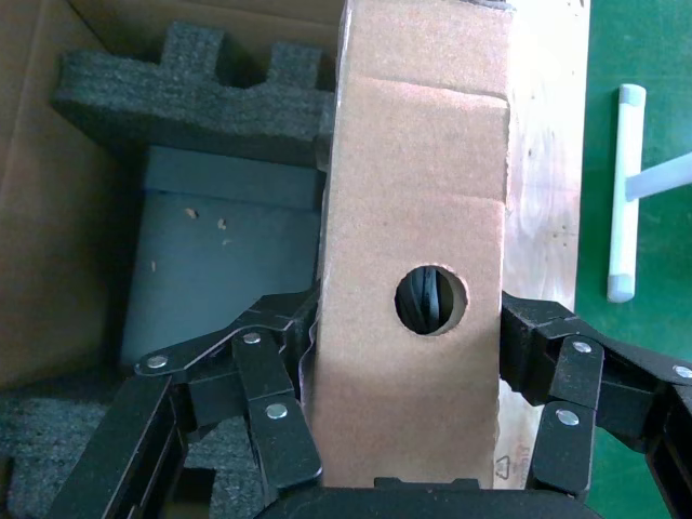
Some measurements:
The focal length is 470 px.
In this image, the depth of point (104,241) is roughly 449 mm.
In this image, the depth of point (53,85) is roughly 363 mm.
In this image, the depth of point (71,27) is roughly 375 mm.
In this image, the depth of point (249,255) is roughly 448 mm.
In this image, the depth of point (588,195) is roughly 1133 mm.
In this image, the depth of point (131,256) is roughly 447 mm.
The camera sees point (44,36) at a depth of 347 mm.
